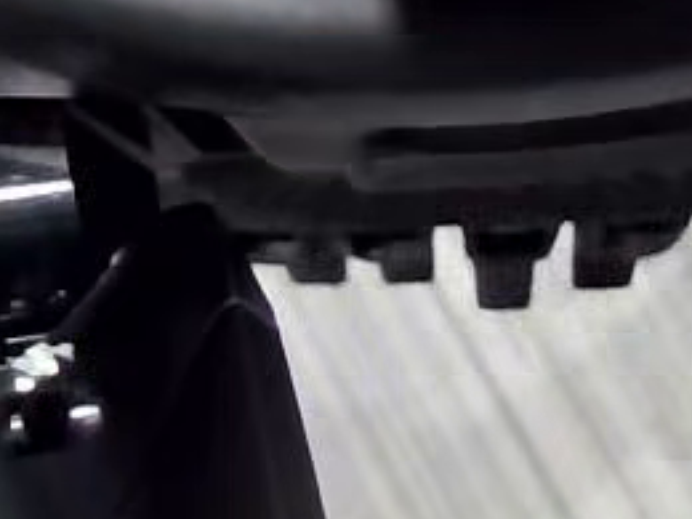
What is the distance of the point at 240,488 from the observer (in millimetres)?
63

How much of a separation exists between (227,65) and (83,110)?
0.044 ft

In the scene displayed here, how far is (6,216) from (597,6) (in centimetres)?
4.4

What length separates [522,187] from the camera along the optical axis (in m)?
0.074

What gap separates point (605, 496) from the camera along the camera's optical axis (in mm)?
584

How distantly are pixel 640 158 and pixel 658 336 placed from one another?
1.799 ft

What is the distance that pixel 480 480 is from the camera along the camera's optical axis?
610 mm

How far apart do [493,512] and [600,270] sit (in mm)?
551

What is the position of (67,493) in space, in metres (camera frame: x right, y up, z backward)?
(-0.017, -0.014, -0.049)

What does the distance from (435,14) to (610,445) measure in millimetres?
584

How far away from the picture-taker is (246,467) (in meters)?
0.065

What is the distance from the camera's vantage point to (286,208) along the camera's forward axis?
0.075 metres

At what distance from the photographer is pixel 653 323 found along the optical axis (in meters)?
0.576

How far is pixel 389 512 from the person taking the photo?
0.632m

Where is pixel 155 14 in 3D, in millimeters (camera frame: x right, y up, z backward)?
(-12, 15, -53)

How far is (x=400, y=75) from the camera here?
5.7 centimetres

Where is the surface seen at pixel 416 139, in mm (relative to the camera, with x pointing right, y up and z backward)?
(6, 10, -66)
